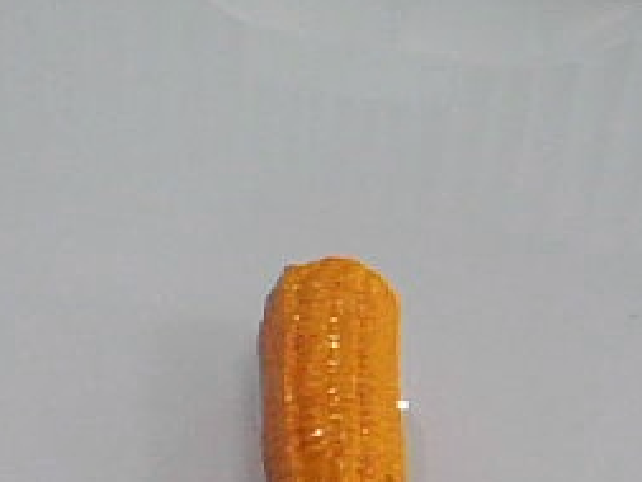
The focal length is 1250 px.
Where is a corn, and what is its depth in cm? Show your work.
Location: (333, 397)
Opposite edges: (263, 421), (405, 413)
Apparent span = sqrt((405 - 263)^2 + (421 - 413)^2) = 142 px
Physical span: about 4.1 cm
Depth = focal length * physical span / apparent span = 1250 * 4.1 / 142 = 36.1 cm
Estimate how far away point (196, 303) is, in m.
0.469
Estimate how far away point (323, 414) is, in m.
0.352
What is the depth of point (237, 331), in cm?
45.6
